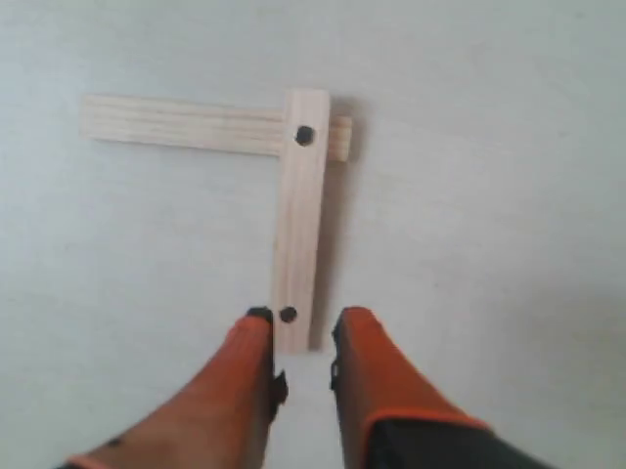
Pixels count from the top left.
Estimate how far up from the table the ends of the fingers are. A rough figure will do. 8 centimeters
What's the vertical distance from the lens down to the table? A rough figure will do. 19 centimeters
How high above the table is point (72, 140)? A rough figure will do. 0 centimeters
